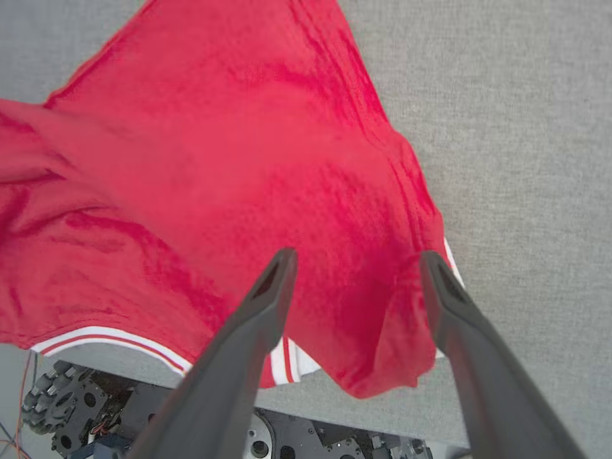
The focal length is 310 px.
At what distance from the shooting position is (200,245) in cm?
18.1

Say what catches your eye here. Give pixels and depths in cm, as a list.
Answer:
- shirt [192,159]: 18.8 cm

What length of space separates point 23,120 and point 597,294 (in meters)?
0.341

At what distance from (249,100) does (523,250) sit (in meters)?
0.179

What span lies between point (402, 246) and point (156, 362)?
0.197 meters

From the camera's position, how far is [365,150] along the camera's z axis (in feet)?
0.538

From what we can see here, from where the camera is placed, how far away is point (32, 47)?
232 millimetres

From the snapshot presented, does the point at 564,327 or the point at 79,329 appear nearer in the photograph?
the point at 564,327

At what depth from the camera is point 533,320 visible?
163 mm

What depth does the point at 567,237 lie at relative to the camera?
154mm

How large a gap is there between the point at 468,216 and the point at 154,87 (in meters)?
0.210

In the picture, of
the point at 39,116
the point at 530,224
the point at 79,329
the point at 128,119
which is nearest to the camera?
the point at 530,224

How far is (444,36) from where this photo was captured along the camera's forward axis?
16.2 cm

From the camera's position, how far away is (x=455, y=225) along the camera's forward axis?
0.168 metres

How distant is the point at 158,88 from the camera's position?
208mm

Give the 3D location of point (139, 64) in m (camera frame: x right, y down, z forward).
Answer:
(-0.107, -0.106, 0.210)

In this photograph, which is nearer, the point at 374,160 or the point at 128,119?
the point at 374,160

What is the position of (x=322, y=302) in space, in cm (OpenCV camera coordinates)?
(0.9, 4.0, 16.9)
